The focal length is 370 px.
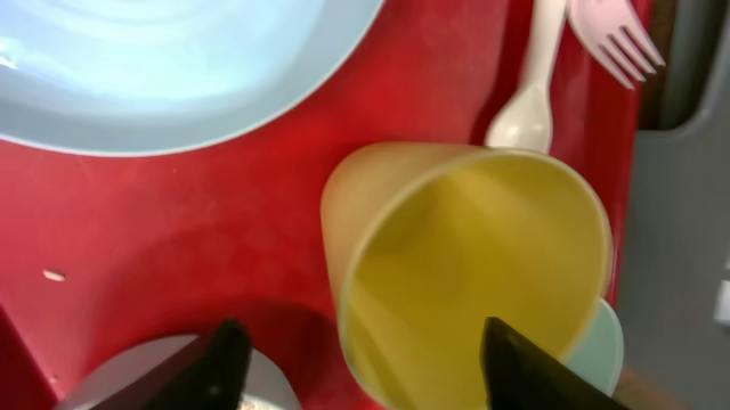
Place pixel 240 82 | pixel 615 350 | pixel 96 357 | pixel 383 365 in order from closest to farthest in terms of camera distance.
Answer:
1. pixel 383 365
2. pixel 240 82
3. pixel 96 357
4. pixel 615 350

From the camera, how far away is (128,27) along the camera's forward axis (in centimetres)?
12.0

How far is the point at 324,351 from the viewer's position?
0.605 ft

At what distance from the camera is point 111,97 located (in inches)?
4.81

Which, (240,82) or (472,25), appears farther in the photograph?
(472,25)

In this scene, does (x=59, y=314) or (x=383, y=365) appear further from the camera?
(x=59, y=314)

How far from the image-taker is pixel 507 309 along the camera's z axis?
0.385ft

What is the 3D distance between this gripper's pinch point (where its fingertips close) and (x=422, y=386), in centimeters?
2.5

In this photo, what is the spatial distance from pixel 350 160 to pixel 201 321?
0.096m

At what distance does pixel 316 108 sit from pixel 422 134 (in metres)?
0.048

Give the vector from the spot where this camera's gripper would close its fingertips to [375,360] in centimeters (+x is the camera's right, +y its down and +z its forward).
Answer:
(0.4, 0.9, 0.6)

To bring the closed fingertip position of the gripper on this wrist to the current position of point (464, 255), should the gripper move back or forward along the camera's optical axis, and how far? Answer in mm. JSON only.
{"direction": "forward", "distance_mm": 44}

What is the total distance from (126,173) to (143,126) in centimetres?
2.5

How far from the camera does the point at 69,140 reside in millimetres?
111

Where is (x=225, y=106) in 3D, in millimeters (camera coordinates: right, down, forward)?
(-49, -35, 127)

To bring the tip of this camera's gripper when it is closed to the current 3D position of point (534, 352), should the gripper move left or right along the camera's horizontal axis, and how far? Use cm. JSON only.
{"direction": "right", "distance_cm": 3.4}

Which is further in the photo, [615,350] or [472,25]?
[615,350]

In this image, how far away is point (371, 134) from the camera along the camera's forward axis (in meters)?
0.157

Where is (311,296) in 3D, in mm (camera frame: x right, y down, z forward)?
(-25, 42, 173)

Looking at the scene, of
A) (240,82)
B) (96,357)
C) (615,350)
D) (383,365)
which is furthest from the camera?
(615,350)

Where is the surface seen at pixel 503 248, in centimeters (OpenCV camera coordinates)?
(4.6, 1.4, 12.5)

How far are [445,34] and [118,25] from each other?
0.390 ft

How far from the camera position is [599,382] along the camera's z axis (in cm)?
18.6

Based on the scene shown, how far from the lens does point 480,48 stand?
0.158 metres

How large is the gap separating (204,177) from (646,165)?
22.2 centimetres

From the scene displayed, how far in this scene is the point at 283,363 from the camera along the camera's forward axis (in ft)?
0.588

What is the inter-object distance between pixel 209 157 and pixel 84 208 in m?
0.048
